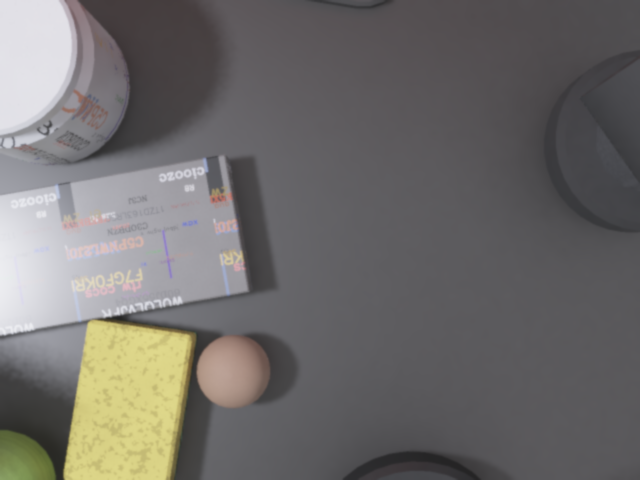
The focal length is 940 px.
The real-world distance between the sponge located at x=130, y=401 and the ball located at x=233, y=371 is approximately 6.0 centimeters.
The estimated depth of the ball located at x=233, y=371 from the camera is 49.6 centimeters.
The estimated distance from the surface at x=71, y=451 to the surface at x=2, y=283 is 9.8 centimeters.
